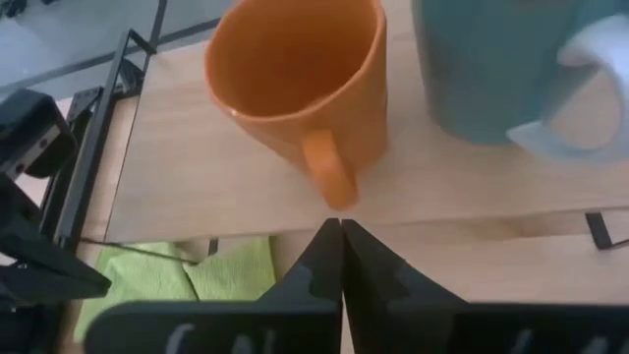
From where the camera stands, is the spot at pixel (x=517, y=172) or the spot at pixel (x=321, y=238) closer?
the spot at pixel (x=321, y=238)

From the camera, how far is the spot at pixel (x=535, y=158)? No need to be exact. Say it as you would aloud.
eighteen centimetres

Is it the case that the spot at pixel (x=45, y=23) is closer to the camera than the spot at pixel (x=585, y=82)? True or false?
false

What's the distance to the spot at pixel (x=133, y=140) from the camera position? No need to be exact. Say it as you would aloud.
twenty-nine centimetres

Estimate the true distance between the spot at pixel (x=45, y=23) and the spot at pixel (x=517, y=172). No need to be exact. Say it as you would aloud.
three hundred seventy-eight centimetres

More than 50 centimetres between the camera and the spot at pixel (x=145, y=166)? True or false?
false

